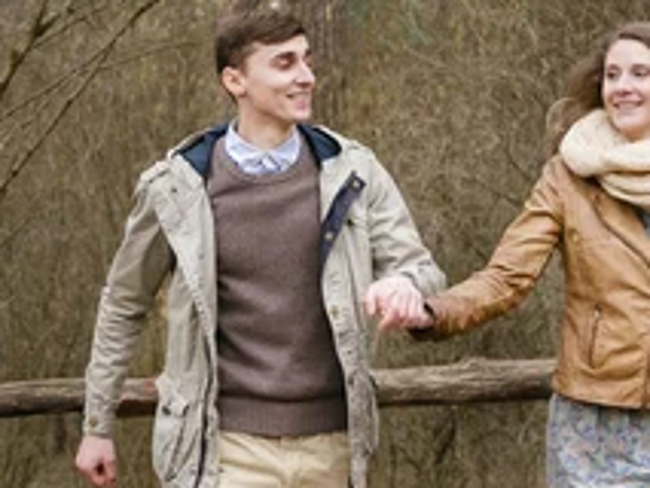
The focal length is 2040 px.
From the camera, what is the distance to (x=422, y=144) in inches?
494

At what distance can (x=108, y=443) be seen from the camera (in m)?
5.40

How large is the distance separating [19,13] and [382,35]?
14.8 ft

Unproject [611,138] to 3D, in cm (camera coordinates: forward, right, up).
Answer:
(540, 76, 28)

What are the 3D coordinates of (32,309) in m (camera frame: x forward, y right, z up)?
(13.22, -1.87, -0.42)

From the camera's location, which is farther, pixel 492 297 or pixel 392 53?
pixel 392 53

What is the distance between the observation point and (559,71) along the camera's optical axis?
11711mm

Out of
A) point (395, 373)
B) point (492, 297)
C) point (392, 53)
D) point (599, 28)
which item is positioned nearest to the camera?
point (492, 297)

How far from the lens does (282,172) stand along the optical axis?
211 inches

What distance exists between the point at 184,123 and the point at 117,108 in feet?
1.45

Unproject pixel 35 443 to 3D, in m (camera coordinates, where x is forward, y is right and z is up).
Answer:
(14.24, -2.00, -1.39)

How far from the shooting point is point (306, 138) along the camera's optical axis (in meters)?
5.47

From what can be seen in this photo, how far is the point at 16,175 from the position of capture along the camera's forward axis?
11948 millimetres

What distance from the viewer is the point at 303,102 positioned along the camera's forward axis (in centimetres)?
535

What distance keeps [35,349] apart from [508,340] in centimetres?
309

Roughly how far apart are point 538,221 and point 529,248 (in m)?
0.12

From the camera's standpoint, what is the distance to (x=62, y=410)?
750 cm

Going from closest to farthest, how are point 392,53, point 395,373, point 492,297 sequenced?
point 492,297 → point 395,373 → point 392,53

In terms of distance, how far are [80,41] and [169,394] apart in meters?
7.78

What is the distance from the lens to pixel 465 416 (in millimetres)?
13020

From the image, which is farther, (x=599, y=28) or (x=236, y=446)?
(x=599, y=28)

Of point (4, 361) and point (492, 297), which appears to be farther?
point (4, 361)

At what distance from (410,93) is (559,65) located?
5.37ft
